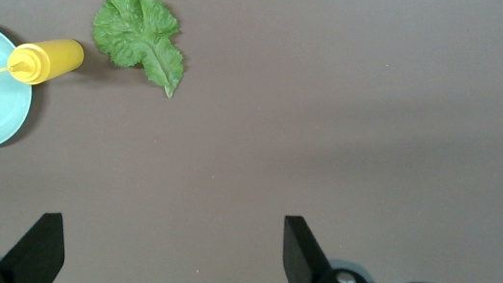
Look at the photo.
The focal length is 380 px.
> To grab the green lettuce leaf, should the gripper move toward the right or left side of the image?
Left
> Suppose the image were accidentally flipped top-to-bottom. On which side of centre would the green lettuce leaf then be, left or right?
Left
